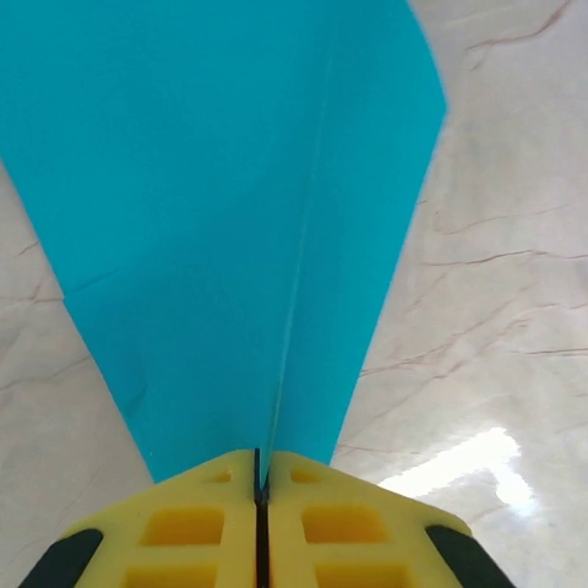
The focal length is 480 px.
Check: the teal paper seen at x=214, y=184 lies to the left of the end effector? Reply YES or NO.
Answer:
YES
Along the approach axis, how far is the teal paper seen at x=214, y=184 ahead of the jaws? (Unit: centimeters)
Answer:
Roughly 3.9 cm
